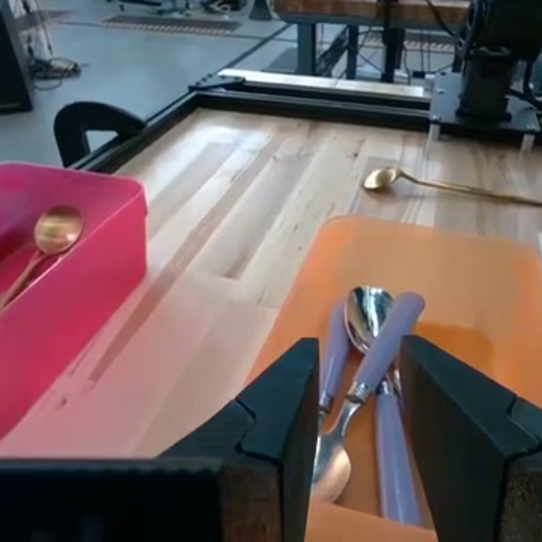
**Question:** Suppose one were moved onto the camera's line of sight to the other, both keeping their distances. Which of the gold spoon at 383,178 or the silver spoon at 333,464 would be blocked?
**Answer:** the gold spoon

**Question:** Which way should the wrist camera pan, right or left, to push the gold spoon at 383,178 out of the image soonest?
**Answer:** left

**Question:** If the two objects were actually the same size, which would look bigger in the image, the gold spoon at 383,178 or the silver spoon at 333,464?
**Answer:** the silver spoon

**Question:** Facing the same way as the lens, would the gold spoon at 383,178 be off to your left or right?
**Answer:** right

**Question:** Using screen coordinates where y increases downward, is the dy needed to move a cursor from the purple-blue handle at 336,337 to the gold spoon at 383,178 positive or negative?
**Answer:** negative

